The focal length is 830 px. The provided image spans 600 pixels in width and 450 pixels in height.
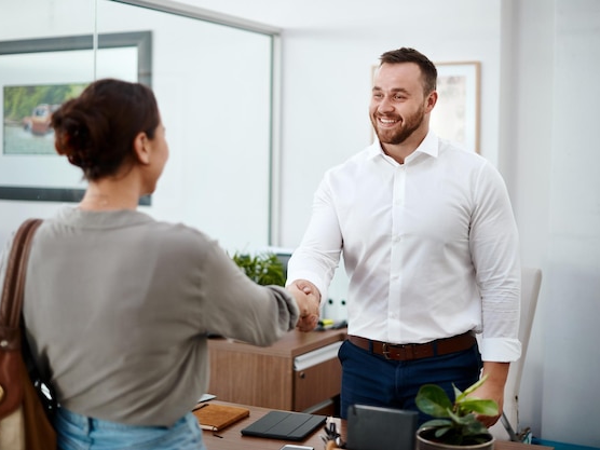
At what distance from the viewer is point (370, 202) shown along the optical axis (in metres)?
2.63

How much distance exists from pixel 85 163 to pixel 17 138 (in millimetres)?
2103

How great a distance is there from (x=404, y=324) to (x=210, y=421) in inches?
25.4

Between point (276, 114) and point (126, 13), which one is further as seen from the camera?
point (276, 114)

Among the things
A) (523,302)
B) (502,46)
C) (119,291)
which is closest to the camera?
(119,291)

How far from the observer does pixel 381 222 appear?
8.49 feet

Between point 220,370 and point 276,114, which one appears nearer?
point 220,370

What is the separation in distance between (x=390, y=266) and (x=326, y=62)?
2226 mm

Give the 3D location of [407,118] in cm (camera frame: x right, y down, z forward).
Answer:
(33, -33, 259)

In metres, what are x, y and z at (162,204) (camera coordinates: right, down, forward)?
(-0.69, -0.10, 4.15)

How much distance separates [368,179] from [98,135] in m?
1.30

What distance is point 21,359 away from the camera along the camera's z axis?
1.55 metres

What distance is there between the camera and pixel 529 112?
4122 mm

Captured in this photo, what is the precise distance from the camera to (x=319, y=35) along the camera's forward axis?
4.54 m

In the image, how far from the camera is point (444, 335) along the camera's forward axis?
250cm

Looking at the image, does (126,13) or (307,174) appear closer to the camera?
(126,13)

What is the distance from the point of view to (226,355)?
3.80 m

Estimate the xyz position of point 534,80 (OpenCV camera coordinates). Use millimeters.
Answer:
(1150, -708, 4091)

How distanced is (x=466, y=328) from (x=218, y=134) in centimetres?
230

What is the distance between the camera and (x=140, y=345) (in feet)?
4.94

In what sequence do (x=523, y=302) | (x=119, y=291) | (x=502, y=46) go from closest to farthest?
(x=119, y=291) → (x=523, y=302) → (x=502, y=46)

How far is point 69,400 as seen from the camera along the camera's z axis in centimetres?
157

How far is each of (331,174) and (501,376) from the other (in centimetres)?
84
